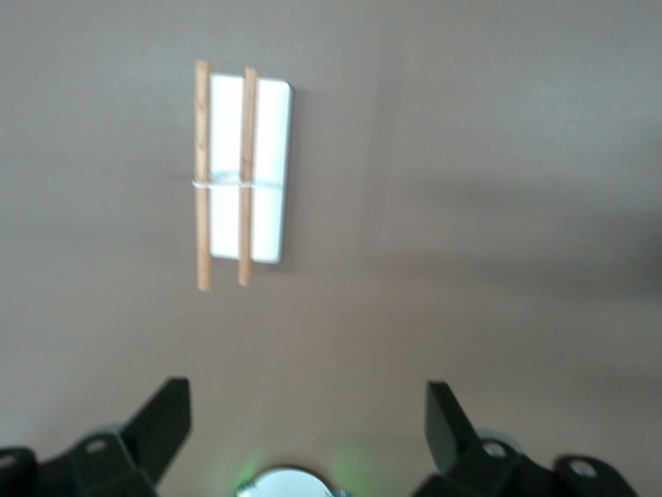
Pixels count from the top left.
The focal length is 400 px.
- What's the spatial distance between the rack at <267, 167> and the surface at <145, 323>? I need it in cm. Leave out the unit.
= 31.2
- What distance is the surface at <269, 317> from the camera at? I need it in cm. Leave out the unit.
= 60.1
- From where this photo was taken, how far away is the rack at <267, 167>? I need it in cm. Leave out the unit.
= 53.0
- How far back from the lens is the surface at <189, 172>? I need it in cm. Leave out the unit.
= 54.5
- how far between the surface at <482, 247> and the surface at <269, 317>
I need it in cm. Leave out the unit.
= 32.3
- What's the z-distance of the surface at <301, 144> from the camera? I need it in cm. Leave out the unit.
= 52.7
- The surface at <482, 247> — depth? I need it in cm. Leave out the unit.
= 55.4
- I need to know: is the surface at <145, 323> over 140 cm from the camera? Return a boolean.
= false
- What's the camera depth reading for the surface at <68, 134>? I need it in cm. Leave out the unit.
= 53.9
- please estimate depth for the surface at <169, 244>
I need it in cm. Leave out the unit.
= 57.7
